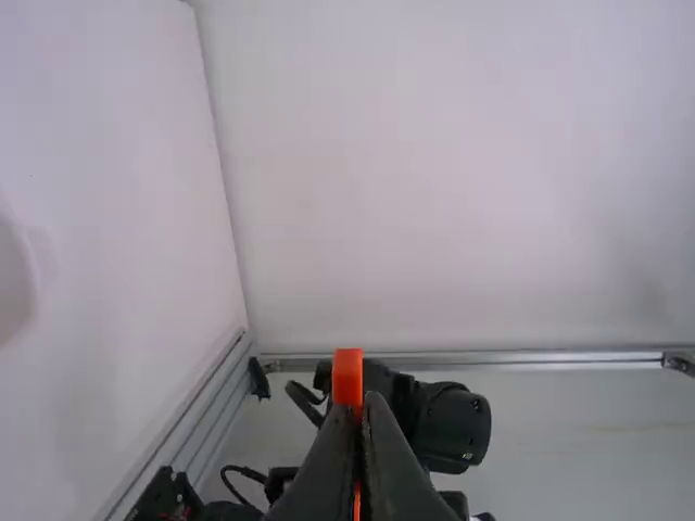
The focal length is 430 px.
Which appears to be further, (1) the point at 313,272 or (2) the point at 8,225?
(1) the point at 313,272

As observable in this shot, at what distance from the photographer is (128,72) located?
0.62m

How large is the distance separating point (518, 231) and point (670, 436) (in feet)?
2.09

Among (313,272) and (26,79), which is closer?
(26,79)

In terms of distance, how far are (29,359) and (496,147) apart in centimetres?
83.6

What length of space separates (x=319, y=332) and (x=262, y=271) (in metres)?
0.20

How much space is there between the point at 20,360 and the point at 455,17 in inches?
34.08

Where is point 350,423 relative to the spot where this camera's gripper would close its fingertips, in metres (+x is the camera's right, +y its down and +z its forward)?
(-0.002, -0.005, -0.017)

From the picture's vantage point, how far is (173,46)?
744mm

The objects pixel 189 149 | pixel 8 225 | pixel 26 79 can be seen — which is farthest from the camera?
pixel 189 149

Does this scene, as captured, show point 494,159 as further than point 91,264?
Yes

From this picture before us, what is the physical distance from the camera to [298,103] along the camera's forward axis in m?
0.88

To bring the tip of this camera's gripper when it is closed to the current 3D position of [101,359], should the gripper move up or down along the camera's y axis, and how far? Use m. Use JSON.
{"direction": "down", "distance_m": 0.088}

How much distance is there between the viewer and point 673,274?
3.009 feet

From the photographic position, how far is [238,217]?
0.97 m

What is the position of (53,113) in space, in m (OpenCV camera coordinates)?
(-0.347, -0.173, 0.480)

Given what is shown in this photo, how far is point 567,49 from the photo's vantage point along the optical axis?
80.1cm

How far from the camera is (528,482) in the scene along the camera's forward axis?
3.555ft

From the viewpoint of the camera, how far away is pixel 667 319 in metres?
0.95

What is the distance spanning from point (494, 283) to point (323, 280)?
394 millimetres

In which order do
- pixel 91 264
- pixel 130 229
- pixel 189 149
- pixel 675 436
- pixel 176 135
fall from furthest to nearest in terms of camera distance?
pixel 675 436, pixel 189 149, pixel 176 135, pixel 130 229, pixel 91 264

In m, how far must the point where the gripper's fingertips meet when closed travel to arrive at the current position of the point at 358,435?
0.01

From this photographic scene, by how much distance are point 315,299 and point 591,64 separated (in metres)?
0.75

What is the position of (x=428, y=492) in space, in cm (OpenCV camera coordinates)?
(1.0, 3.1, 5.7)

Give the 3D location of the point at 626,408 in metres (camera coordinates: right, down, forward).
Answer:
(0.642, 0.344, 1.001)

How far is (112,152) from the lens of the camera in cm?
57.7

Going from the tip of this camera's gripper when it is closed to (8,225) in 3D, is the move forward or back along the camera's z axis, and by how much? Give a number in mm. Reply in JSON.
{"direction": "forward", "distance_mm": 279}
